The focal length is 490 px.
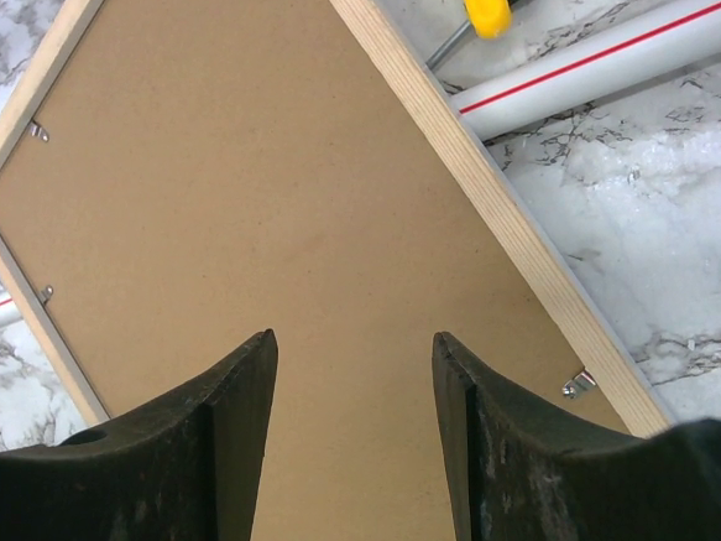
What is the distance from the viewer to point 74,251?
0.339 m

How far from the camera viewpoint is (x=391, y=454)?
26.2 centimetres

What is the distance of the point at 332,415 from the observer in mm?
272

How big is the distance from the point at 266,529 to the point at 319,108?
0.255 metres

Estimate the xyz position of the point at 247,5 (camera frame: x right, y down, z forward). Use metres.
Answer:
(-0.057, -0.134, 0.248)

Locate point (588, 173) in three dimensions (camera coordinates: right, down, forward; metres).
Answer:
(0.107, -0.045, 0.226)

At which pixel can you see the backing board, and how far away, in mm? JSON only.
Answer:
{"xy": [282, 202], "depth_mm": 259}

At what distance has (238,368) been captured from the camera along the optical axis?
112mm

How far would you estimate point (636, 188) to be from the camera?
0.218 metres

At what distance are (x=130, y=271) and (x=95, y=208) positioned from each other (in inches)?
1.89

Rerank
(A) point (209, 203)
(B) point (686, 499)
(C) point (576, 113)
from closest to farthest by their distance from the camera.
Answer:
1. (B) point (686, 499)
2. (C) point (576, 113)
3. (A) point (209, 203)

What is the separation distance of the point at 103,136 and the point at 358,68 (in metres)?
0.179

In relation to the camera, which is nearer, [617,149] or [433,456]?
[617,149]

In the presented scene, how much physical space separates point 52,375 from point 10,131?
0.709ft

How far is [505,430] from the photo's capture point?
0.074m

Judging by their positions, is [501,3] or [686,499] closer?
[686,499]

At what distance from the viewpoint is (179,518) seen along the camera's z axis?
75 millimetres

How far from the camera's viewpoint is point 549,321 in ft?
0.687
